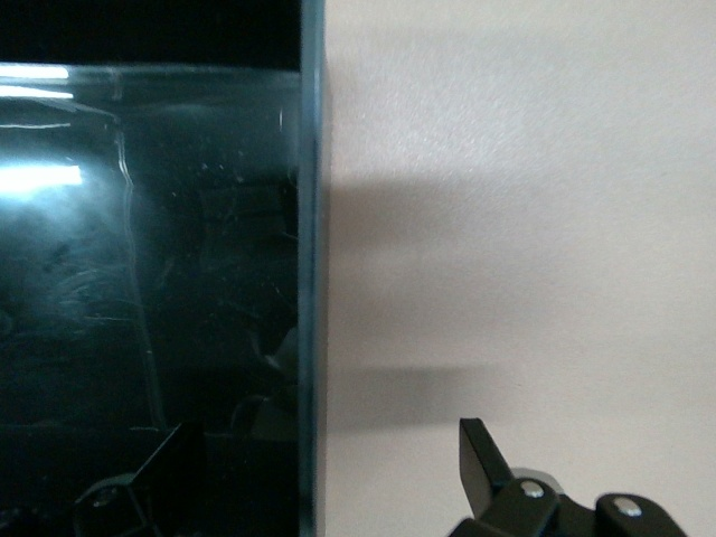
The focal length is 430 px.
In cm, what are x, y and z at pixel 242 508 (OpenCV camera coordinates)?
(-5.7, 11.5, 20.7)

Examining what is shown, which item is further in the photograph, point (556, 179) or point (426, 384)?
point (426, 384)

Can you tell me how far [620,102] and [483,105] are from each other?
5.3 cm

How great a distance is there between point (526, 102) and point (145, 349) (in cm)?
19.5

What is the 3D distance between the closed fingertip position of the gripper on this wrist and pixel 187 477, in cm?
5.3

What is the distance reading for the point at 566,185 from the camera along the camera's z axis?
0.17 m

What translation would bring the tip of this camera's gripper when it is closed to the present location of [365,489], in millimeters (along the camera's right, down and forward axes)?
(13, 46, 44)

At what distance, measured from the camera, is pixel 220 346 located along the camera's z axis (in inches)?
7.70

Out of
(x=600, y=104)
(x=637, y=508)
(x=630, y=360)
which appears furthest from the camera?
(x=630, y=360)

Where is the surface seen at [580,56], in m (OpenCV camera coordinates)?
(0.085, -0.083, 0.165)

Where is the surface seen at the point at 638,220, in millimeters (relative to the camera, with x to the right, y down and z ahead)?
(114, -20, 177)

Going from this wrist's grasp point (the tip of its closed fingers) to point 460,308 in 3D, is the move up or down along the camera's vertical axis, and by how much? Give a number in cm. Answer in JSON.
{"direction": "up", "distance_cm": 4.3}

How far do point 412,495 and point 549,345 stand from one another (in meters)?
0.10

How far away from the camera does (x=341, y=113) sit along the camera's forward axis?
0.17 m

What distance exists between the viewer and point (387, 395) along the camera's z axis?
0.20 meters

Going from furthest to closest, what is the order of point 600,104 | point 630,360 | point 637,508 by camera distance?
point 630,360 → point 600,104 → point 637,508

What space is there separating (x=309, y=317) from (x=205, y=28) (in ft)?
0.35

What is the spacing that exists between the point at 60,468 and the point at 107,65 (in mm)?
186

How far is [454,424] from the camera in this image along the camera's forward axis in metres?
0.20

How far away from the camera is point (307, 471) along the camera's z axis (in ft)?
0.37

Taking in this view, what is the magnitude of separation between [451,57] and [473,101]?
19mm

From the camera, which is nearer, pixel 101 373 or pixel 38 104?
pixel 38 104

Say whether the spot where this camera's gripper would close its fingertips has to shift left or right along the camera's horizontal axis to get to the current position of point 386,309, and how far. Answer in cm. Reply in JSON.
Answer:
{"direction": "right", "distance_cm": 2.2}

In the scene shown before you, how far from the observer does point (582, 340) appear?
0.19 metres

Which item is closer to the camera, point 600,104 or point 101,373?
point 600,104

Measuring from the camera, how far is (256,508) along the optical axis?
0.21 metres

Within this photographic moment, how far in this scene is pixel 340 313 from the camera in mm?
191
